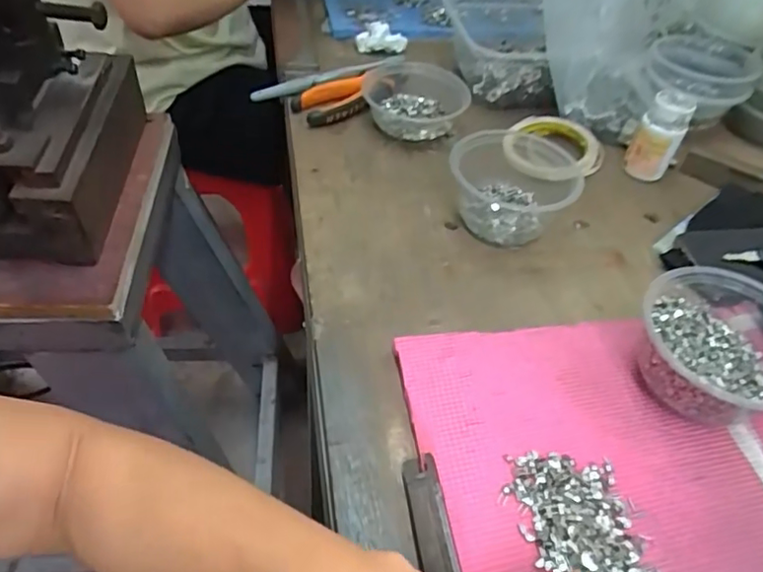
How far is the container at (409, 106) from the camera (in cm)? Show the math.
Edges: (362, 94), (471, 95)
Physical span ≈ 12.1 cm
Span in pixels = √((471 − 362)² + (95 − 94)²) = 109 px
Focal length ≈ 580 px
Depth = focal length × physical span / span in pixels = 580 × 12.1 / 109 = 64.4 cm
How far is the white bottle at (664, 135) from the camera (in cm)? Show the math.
Edges: (682, 92), (638, 180)
Physical span ≈ 10.1 cm
Span in pixels = √((682 − 638)² + (180 − 92)²) = 98 px
Depth = focal length × physical span / span in pixels = 580 × 10.1 / 98 = 59.8 cm
